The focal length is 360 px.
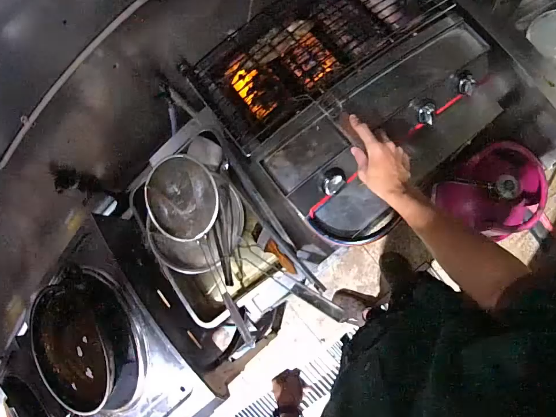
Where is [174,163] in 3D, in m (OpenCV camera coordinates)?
(-0.247, -0.102, 0.806)

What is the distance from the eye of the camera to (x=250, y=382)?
148.5 cm

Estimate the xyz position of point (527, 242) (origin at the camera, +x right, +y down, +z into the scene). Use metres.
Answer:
(1.034, 0.148, 1.219)

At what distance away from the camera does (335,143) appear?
2.182ft

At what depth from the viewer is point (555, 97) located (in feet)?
1.987

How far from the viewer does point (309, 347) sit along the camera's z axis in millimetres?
1421

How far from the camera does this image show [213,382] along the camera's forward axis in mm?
795

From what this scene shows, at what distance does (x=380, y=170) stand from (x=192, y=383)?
2.131 feet

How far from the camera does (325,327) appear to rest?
1.406m

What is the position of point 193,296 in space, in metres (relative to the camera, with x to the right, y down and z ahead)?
(-0.209, 0.204, 0.819)

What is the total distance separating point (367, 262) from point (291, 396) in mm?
873

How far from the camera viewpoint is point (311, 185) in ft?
2.268

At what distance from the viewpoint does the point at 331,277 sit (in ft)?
4.626

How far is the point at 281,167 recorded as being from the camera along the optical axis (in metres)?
0.675
